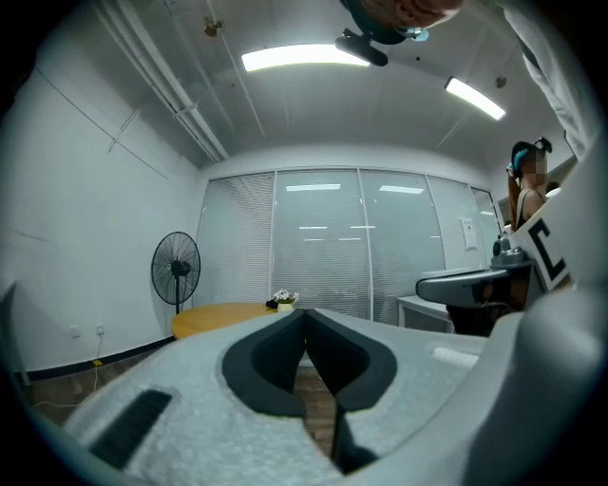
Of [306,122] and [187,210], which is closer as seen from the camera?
[187,210]

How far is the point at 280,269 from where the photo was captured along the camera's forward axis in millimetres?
1547

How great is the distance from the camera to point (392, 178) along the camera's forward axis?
1.739 m

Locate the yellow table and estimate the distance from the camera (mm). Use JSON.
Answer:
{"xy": [228, 316], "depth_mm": 844}

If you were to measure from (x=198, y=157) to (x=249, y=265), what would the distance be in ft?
6.567

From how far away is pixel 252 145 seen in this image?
1965mm

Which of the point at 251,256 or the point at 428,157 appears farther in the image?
the point at 428,157

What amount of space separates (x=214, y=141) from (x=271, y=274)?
1960 millimetres

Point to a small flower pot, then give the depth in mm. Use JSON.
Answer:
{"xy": [284, 300], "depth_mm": 1078}

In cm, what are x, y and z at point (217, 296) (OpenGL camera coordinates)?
(-105.8, -69.4, -149.8)

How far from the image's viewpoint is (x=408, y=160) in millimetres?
1809

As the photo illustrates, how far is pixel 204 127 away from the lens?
1.306 metres

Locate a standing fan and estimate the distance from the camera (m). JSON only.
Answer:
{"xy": [175, 268], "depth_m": 1.200}

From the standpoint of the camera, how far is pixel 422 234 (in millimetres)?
1539

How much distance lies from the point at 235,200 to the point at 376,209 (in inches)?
71.78

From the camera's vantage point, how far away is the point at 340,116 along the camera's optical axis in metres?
2.040

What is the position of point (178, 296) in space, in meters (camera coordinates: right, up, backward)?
(-1.390, -0.633, -1.201)

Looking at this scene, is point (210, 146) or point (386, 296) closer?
point (386, 296)

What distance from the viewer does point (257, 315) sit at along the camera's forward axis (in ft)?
3.085

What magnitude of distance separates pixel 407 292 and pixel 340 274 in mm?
832
